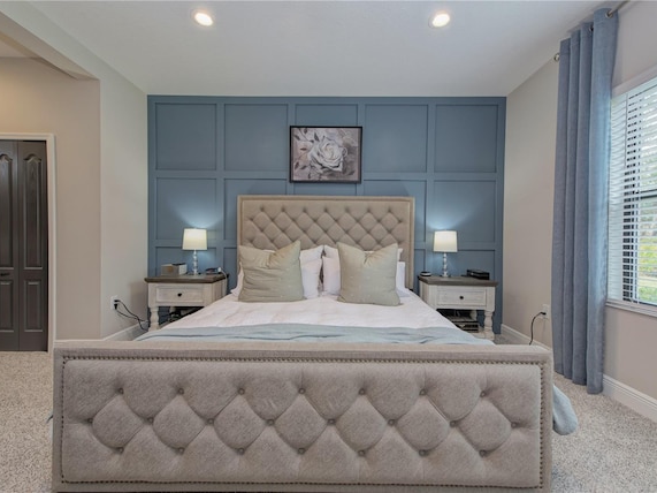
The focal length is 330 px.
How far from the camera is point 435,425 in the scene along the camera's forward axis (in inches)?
51.2

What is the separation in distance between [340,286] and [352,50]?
2089mm

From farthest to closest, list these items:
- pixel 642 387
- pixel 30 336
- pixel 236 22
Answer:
pixel 30 336 → pixel 236 22 → pixel 642 387

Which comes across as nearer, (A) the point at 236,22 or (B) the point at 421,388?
(B) the point at 421,388

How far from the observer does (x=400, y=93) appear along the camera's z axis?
369 centimetres

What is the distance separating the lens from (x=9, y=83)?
3232 mm

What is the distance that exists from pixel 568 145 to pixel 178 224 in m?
3.94

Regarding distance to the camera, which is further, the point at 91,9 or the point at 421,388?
the point at 91,9

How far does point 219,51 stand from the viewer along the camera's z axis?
9.62 ft

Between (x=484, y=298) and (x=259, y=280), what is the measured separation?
2253 millimetres

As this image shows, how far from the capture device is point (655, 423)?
1.98 meters

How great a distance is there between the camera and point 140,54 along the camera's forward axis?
9.99 ft

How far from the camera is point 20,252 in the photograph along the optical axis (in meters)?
3.28

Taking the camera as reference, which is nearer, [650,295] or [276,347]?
[276,347]

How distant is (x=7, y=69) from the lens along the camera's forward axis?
323 cm

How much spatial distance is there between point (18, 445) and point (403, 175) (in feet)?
12.3

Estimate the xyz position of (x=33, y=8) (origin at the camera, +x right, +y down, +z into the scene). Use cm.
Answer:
(-214, -173, 246)

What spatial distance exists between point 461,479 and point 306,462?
0.62 m

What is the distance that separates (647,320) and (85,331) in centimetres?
455

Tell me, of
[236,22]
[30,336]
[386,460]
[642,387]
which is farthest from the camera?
[30,336]

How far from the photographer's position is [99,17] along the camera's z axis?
2532 millimetres

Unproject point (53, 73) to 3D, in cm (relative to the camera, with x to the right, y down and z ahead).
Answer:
(-261, -165, 321)

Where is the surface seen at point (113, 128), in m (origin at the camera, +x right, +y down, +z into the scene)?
(-2.16, -1.18, 3.37)
